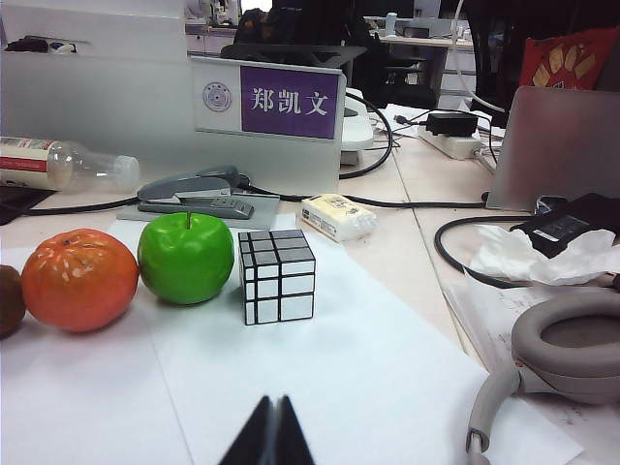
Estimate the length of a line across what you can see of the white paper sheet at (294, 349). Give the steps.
Real span ≈ 33.9 cm
Opposite edges: (13, 349), (458, 349)
Apparent span = 458 - 13 = 445 px
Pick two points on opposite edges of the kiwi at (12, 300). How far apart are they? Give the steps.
Real span ≈ 4.8 cm
Opposite edges: (12, 267), (12, 331)
Apparent span = 331 - 267 = 64 px
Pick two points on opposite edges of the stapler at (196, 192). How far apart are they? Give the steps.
Real span ≈ 11.2 cm
Opposite edges: (138, 192), (232, 192)
Apparent span = 232 - 138 = 94 px
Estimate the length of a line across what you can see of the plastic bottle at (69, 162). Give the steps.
Real span ≈ 6.2 cm
Opposite edges: (67, 190), (71, 141)
Apparent span = √((71 - 67)² + (190 - 141)²) = 49 px
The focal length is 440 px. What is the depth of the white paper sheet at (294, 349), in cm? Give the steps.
Depth = focal length × real span / apparent span = 440 × 33.9 / 445 = 33.5 cm
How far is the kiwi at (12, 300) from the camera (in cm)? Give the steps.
Depth = focal length × real span / apparent span = 440 × 4.8 / 64 = 33.0 cm
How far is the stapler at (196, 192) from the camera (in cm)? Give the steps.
Depth = focal length × real span / apparent span = 440 × 11.2 / 94 = 52.4 cm
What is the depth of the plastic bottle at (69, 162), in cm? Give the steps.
Depth = focal length × real span / apparent span = 440 × 6.2 / 49 = 55.7 cm
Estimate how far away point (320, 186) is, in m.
0.605
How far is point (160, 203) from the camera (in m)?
0.531
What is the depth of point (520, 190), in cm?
60.5
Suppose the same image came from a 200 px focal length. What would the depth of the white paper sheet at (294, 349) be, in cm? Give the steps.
Depth = focal length × real span / apparent span = 200 × 33.9 / 445 = 15.2 cm
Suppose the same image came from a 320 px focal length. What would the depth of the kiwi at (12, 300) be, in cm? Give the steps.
Depth = focal length × real span / apparent span = 320 × 4.8 / 64 = 24.0 cm
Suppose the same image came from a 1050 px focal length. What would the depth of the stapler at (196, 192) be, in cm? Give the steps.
Depth = focal length × real span / apparent span = 1050 × 11.2 / 94 = 125.1 cm
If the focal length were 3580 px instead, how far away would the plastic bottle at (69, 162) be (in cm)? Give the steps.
Depth = focal length × real span / apparent span = 3580 × 6.2 / 49 = 453.0 cm
